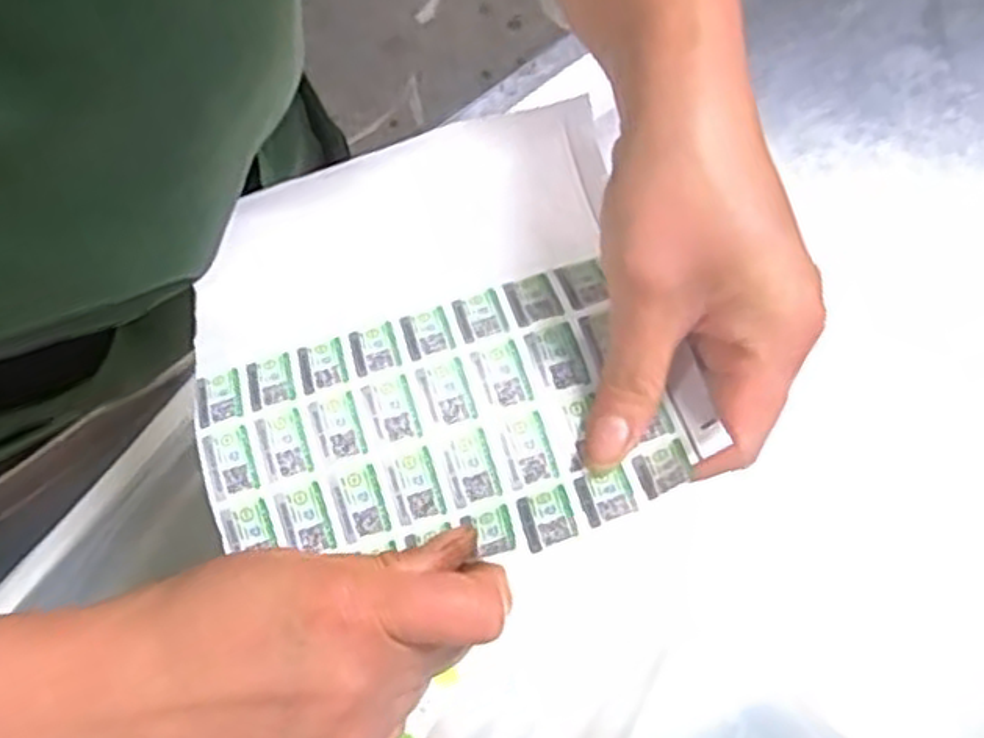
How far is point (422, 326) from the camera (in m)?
0.34
